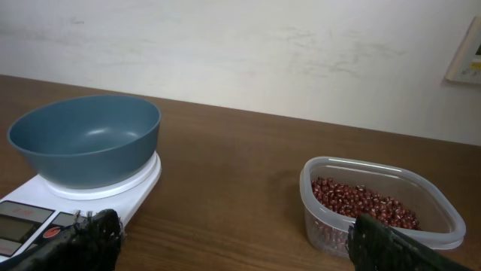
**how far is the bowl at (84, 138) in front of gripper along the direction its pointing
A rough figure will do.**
26 centimetres.

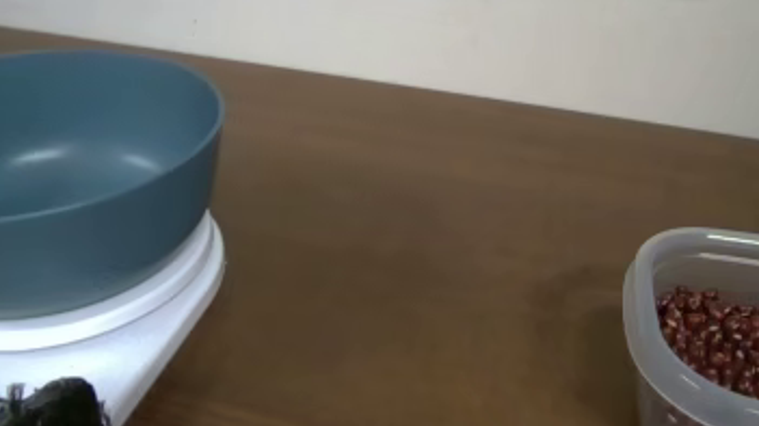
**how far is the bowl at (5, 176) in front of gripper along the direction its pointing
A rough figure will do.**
26 centimetres.

